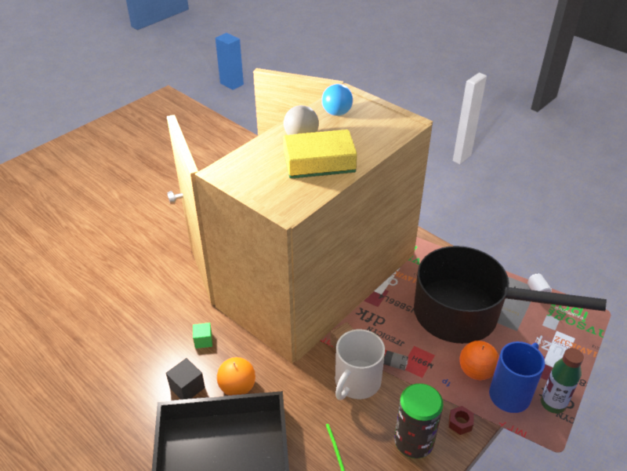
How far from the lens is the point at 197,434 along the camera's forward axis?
3.636 feet

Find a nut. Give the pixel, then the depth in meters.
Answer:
(463, 414), 1.127 meters

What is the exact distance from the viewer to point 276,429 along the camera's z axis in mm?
1114

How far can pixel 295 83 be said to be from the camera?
133.1 cm

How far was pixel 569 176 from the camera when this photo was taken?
2618mm

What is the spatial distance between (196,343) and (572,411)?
0.68m

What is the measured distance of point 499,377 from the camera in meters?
1.11

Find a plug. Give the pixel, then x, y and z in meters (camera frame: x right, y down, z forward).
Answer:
(538, 283), at (0.448, 0.096, 1.316)

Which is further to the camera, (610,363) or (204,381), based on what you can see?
(610,363)

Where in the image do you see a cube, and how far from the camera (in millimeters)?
(202, 335), 1224 millimeters

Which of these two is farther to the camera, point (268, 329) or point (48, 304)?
point (48, 304)

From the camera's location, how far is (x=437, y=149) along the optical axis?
2752 mm

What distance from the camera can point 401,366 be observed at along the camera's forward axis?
3.906 feet

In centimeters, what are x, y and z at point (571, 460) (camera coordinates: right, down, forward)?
(67.6, 58.7, 173.3)

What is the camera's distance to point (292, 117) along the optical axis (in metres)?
1.12

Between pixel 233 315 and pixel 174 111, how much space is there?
79.0 centimetres

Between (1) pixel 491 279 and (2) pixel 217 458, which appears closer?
(2) pixel 217 458

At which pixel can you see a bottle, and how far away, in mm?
(563, 381), 1080 mm

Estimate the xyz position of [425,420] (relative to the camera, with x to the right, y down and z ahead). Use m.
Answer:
(0.169, 0.278, 0.997)

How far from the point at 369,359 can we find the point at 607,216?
1.61 meters

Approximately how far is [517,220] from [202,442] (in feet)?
5.47
